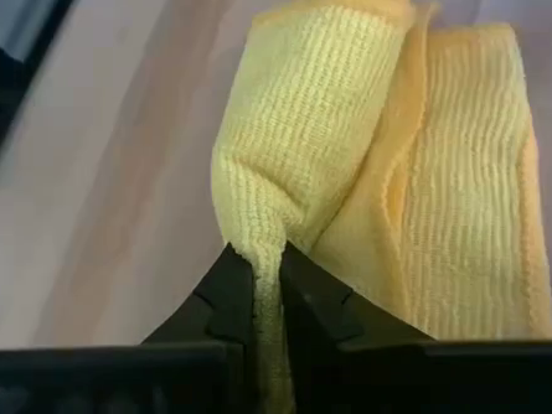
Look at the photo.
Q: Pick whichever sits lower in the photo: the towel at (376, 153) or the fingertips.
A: In the photo, the fingertips appear lower than the towel at (376, 153).
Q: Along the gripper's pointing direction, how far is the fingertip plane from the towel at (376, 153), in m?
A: The towel at (376, 153) is 0.007 m ahead.
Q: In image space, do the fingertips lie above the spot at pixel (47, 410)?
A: Yes.
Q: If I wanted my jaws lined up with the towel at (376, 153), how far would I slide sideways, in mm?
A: Roughly 28 mm to the right for the towel at (376, 153).
